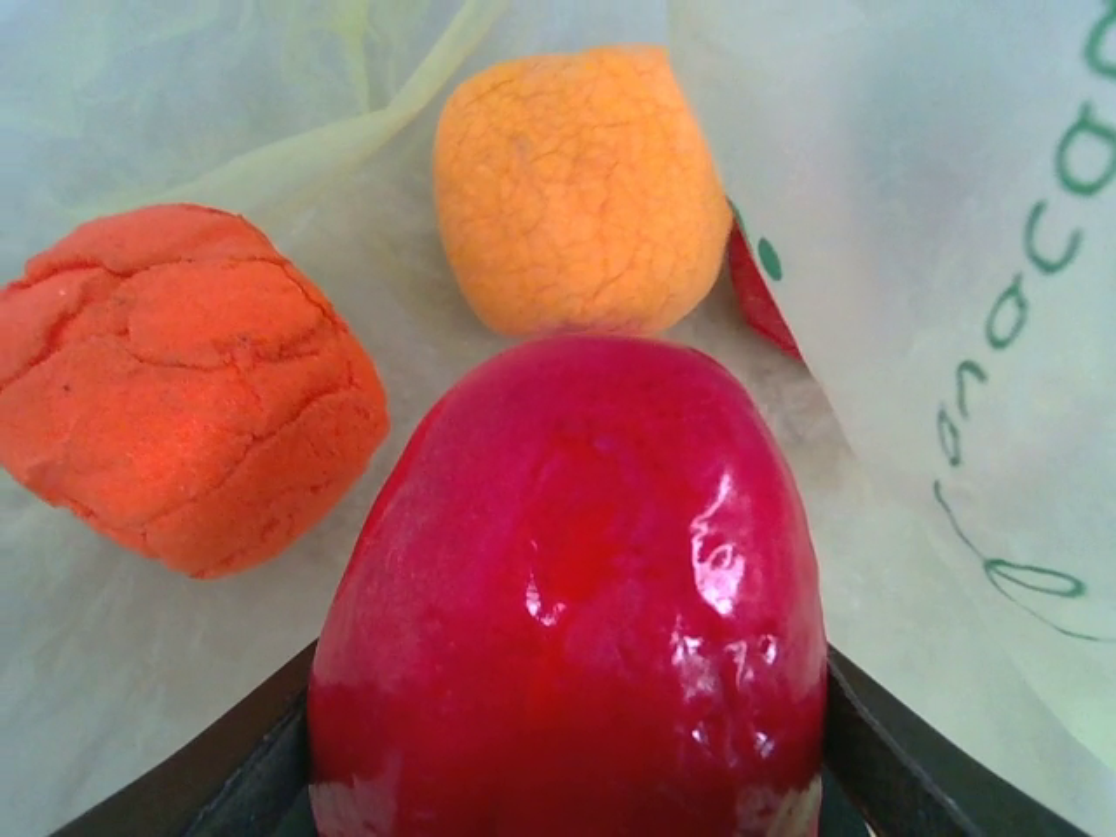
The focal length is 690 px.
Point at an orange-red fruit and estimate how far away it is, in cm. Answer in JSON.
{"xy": [173, 384], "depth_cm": 9.9}
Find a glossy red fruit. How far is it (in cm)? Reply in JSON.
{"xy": [576, 595], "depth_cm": 6.3}
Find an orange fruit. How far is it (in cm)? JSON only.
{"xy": [576, 183], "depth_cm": 12.7}
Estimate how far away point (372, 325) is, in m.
0.16
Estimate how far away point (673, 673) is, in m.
0.06
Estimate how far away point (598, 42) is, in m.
0.21
